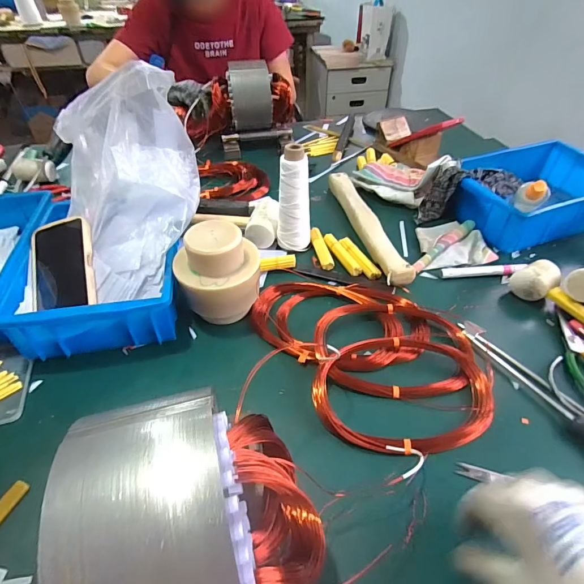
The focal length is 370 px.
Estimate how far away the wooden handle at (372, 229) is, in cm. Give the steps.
Edge pixels: (330, 175), (407, 285)
Physical size ≈ 24.5 cm
Size in pixels = √((407 − 330)² + (285 − 175)²) = 134 px
Distance = focal length × physical size / size in pixels = 370 × 24.5 / 134 = 67.6 cm
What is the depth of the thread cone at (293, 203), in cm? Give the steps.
Edge pixels: (294, 143), (294, 251)
Physical size ≈ 17.5 cm
Size in pixels = 251 − 143 = 108 px
Distance = focal length × physical size / size in pixels = 370 × 17.5 / 108 = 60.0 cm
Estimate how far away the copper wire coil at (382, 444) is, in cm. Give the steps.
Edge pixels: (310, 394), (494, 399)
Physical size ≈ 21.6 cm
Size in pixels = √((494 − 310)² + (399 − 394)²) = 184 px
Distance = focal length × physical size / size in pixels = 370 × 21.6 / 184 = 43.4 cm
